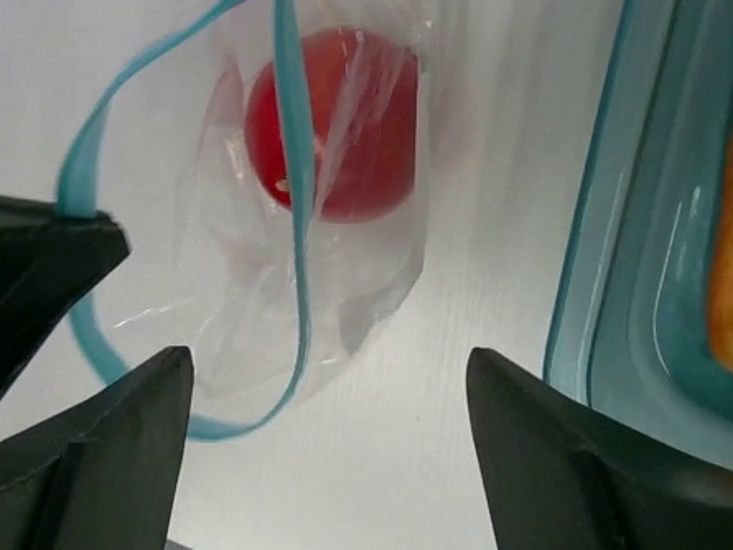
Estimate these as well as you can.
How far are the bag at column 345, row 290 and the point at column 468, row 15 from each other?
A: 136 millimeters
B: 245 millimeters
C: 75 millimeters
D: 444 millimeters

A

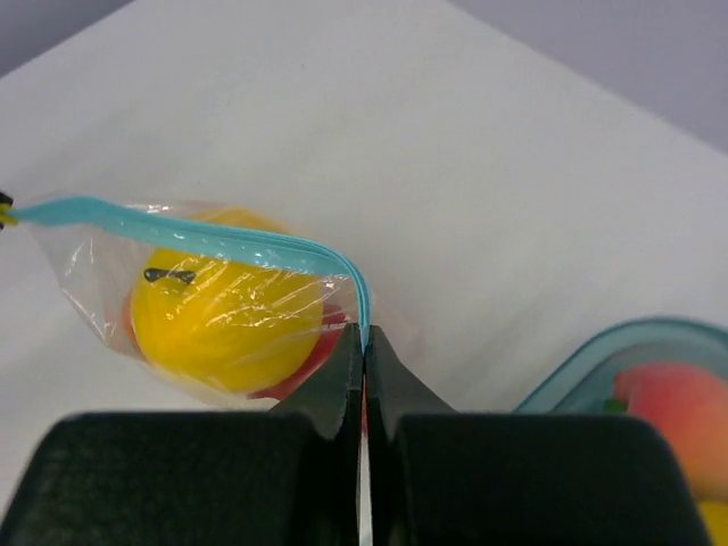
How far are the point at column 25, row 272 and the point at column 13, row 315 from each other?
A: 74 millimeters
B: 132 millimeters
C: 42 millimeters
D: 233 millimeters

C

